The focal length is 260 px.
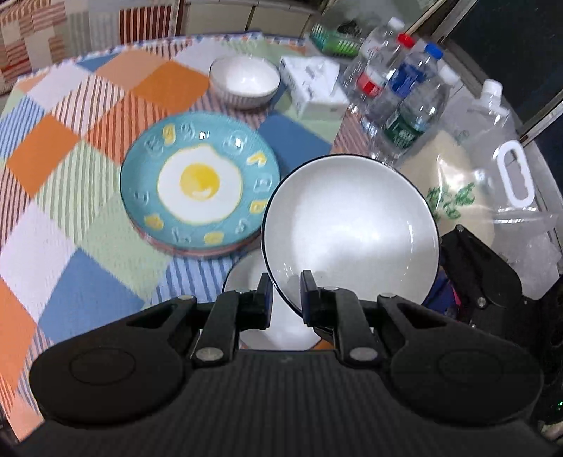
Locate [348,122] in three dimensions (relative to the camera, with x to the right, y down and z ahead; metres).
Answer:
(0.128, -0.191, 0.498)

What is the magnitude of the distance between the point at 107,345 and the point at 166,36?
1.411 m

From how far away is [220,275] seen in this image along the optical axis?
0.308m

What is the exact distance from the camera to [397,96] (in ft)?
1.280

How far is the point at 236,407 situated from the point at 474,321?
172 mm

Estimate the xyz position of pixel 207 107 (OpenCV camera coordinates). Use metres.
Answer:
(-0.132, -0.186, 0.405)

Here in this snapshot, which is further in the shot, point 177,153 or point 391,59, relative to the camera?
point 391,59

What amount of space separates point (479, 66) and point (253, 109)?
2.511ft

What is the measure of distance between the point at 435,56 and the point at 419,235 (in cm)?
34.9

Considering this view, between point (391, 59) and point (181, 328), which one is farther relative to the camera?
point (391, 59)

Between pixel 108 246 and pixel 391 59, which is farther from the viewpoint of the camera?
pixel 391 59

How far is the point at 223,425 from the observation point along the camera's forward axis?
3.7cm

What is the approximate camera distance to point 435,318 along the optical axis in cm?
7.2

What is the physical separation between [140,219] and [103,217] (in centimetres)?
8.1

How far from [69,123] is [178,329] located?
17.58 inches

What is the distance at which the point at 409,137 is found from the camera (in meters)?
0.391

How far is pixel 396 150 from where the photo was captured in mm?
423

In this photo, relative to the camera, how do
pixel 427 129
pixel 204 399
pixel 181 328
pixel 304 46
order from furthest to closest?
1. pixel 304 46
2. pixel 427 129
3. pixel 181 328
4. pixel 204 399

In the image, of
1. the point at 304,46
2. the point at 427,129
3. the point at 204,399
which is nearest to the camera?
the point at 204,399

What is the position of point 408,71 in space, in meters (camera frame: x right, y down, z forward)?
(0.207, -0.245, 0.355)

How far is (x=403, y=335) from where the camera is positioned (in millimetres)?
65

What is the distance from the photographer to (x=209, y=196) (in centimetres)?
31.8

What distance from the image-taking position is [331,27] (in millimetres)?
485
